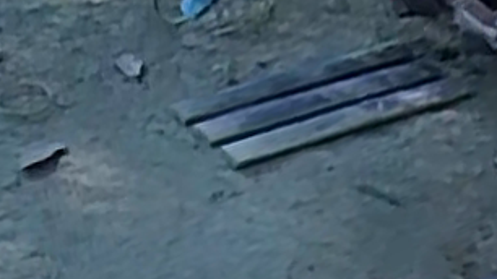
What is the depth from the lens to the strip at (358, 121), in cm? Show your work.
Opposite edges: (227, 157), (465, 84)
Physical size parallel to the image plane: about 29.3 cm
Size in the image = sqrt((465 - 227)^2 + (157 - 84)^2) = 249 px
Focal length: about 1000 px
Distance from the camera = focal length * physical size / size in the image = 1000 * 29.3 / 249 = 117.7 cm
